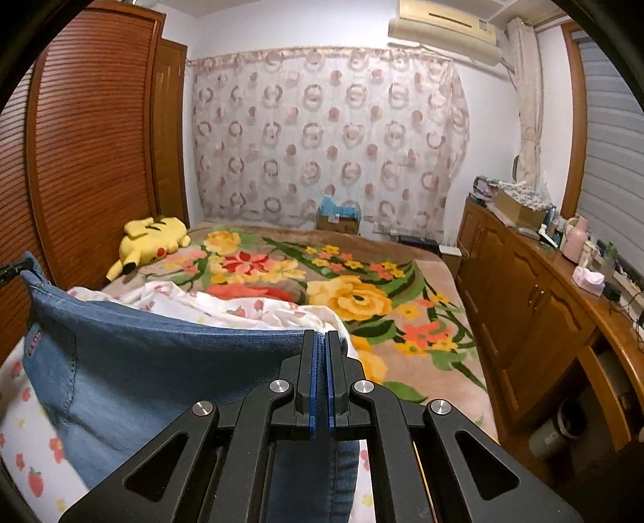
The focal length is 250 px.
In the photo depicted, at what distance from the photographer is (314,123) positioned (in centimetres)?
160.5

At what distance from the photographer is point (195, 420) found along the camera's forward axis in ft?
0.196

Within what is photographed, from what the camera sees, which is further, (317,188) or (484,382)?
(317,188)

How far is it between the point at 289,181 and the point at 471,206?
1.420m

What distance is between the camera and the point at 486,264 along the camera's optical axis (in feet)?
4.321

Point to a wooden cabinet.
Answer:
(535, 306)

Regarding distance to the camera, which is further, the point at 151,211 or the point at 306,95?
the point at 306,95

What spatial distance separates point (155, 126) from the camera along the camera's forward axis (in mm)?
917

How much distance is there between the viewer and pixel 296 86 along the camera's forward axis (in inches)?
57.78

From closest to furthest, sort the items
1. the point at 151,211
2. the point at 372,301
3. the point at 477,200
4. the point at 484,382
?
the point at 484,382 → the point at 372,301 → the point at 151,211 → the point at 477,200

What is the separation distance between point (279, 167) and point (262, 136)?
294 mm

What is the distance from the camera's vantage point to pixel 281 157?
1.761 meters

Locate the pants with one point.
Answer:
(161, 362)

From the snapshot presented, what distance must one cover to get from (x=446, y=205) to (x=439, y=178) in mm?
222

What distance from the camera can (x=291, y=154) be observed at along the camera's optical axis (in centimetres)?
174.2

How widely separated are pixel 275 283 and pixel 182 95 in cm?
191.5

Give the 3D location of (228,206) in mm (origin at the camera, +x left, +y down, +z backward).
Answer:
(772, -599, -2010)

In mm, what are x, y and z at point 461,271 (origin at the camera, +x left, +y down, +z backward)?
(-1087, -35, -1669)

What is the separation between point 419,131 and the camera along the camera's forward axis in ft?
4.829
